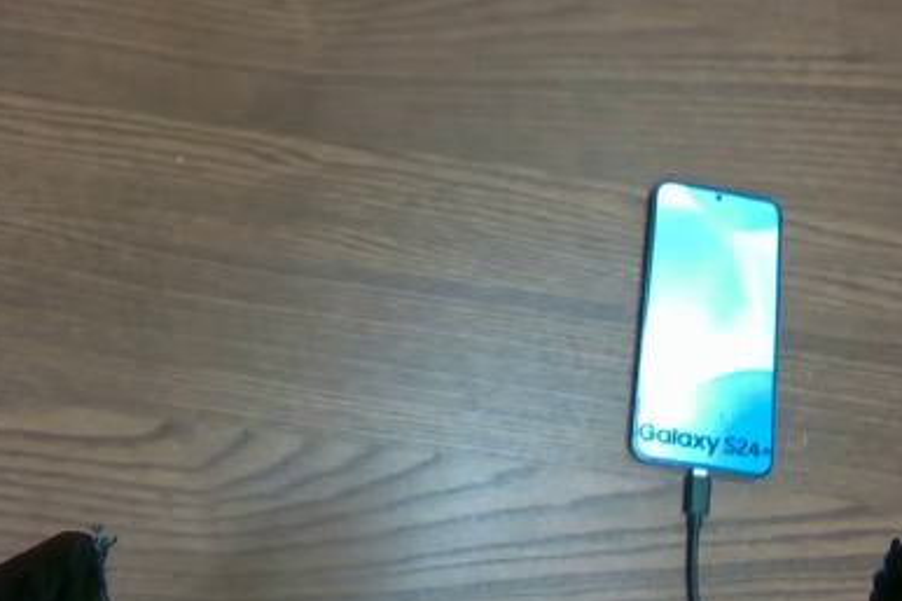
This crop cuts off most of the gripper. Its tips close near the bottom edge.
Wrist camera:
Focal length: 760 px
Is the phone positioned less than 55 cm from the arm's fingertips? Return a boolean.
True
